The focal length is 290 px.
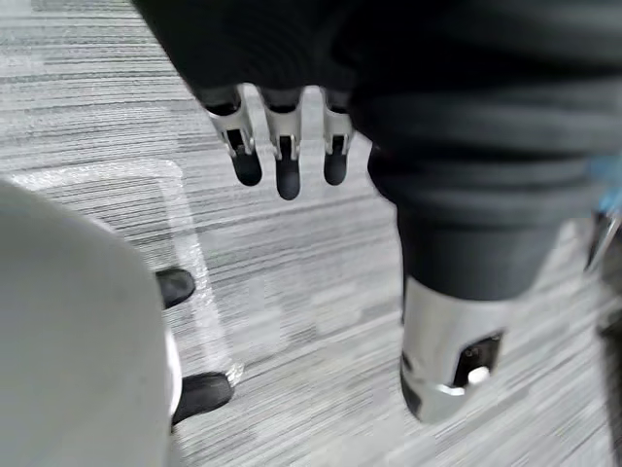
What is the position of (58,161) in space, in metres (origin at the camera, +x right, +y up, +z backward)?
(-0.431, 0.132, -0.483)

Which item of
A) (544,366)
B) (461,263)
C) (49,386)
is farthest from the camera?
(544,366)

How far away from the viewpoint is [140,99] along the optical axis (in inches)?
21.04

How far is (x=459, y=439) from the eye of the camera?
752mm

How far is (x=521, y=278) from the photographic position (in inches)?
2.42

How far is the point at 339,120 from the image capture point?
0.458 feet

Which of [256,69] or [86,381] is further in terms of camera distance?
[86,381]

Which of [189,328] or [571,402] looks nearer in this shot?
[189,328]

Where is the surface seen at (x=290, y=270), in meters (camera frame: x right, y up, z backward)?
(-0.065, -0.059, -0.614)

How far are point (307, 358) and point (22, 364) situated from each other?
0.542 m

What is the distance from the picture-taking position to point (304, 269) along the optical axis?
62.6 centimetres

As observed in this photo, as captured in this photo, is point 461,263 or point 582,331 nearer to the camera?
point 461,263

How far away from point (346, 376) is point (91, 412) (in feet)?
1.890

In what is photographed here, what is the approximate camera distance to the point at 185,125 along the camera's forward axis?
1.836 feet

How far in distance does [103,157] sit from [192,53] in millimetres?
562

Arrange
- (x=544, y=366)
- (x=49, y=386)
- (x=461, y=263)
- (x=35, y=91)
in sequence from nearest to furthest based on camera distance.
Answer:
(x=461, y=263)
(x=49, y=386)
(x=35, y=91)
(x=544, y=366)

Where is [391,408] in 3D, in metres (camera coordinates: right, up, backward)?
(0.161, -0.381, -0.683)

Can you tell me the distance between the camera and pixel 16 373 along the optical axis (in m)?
0.114

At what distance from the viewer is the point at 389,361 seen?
69.0 centimetres

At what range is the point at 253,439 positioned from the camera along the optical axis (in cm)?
56.3

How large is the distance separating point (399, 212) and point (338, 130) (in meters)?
0.097

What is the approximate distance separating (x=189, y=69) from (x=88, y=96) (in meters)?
0.596

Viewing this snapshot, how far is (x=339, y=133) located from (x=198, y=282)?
479 mm
